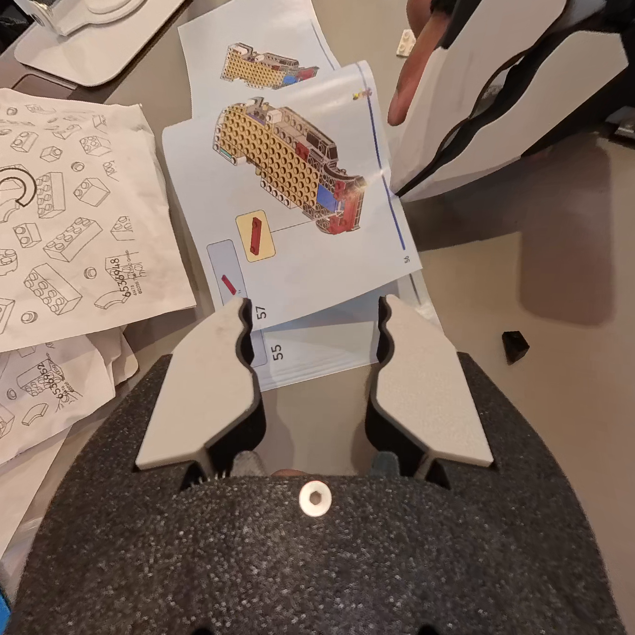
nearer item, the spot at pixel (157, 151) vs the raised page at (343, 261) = raised page at (343, 261)
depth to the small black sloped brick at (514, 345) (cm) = 14.2
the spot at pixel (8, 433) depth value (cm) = 16.4
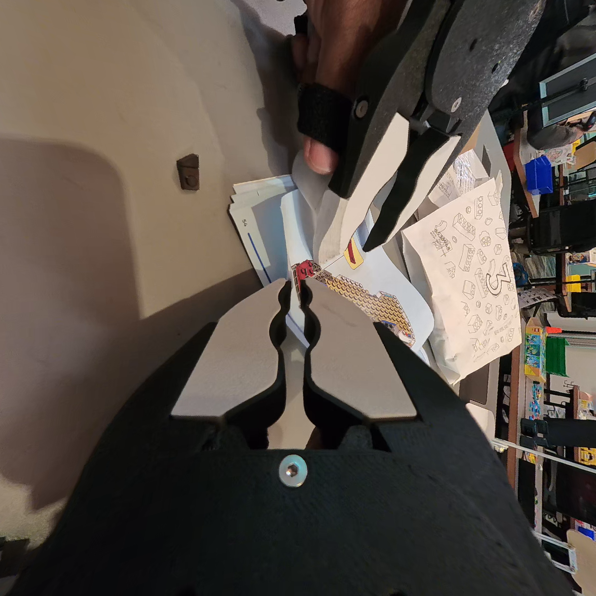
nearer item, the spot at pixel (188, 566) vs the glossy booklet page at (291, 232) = spot at pixel (188, 566)
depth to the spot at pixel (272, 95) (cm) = 16.2
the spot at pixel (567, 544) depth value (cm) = 108.1
